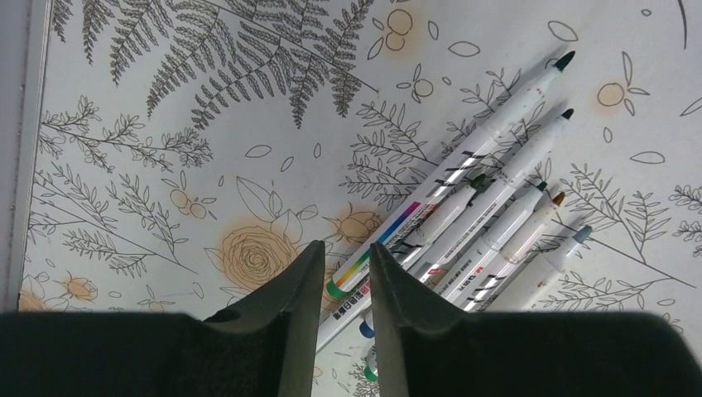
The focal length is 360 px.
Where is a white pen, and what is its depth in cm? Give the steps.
Position in the image: (430, 193)
Edges: (331, 295), (565, 54)
Size in pixels = sqrt((565 - 331)^2 + (295 - 54)^2) = 336 px
Real size ≈ 14.0 cm
Depth = focal length * real size / size in pixels = 360 * 14.0 / 336 = 15.0 cm
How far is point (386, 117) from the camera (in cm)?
14.0
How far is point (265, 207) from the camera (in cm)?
16.5
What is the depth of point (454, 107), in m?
0.134
